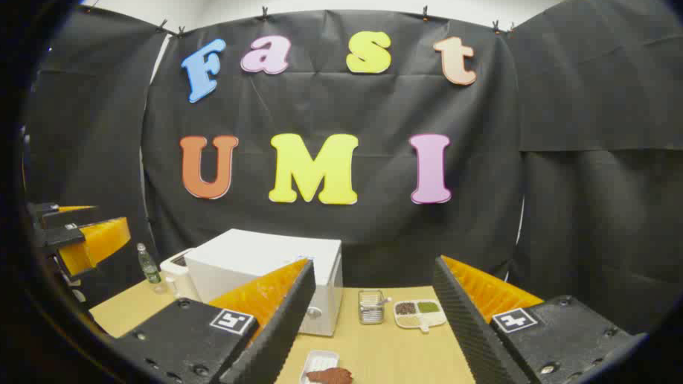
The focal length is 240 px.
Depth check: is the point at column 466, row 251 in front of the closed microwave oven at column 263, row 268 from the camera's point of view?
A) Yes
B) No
B) No
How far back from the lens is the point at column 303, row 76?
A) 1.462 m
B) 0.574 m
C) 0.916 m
C) 0.916 m
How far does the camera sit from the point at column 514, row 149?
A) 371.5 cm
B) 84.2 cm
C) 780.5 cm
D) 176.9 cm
B) 84.2 cm
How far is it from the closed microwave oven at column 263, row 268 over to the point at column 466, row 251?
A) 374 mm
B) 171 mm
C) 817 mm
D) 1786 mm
C) 817 mm
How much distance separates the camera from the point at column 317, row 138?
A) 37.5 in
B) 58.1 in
A) 37.5 in
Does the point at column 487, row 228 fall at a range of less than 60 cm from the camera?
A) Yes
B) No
B) No
